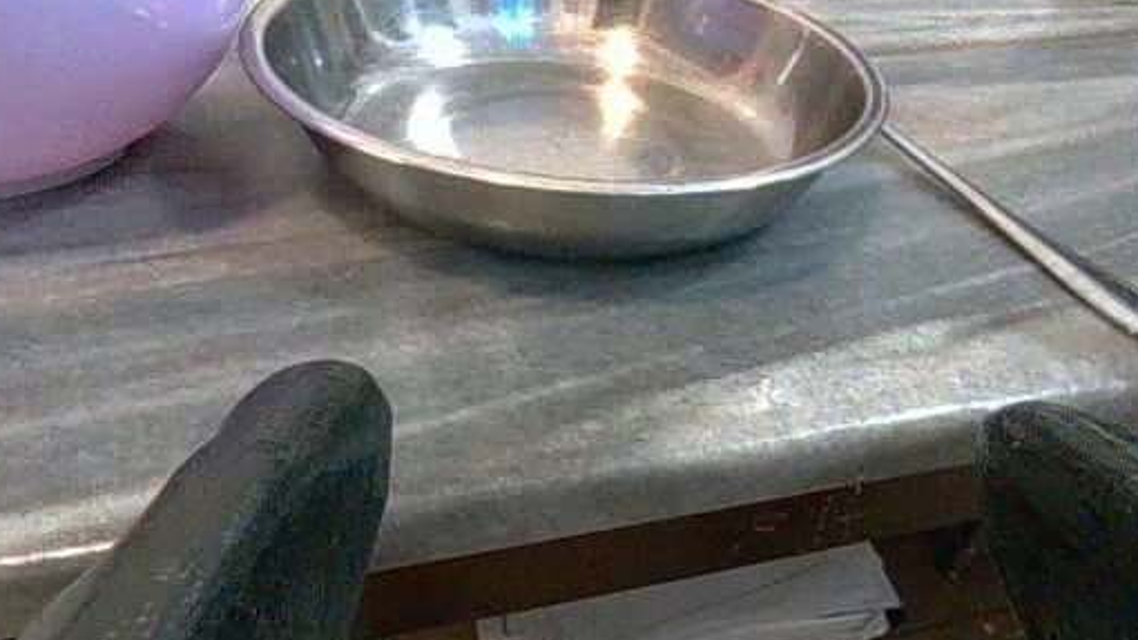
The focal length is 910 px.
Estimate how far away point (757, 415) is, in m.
0.181
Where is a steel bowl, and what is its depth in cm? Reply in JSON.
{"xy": [541, 103], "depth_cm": 26.5}
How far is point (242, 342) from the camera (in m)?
0.179
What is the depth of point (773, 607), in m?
0.717
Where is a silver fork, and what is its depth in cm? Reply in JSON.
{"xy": [1127, 304], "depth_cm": 22.5}
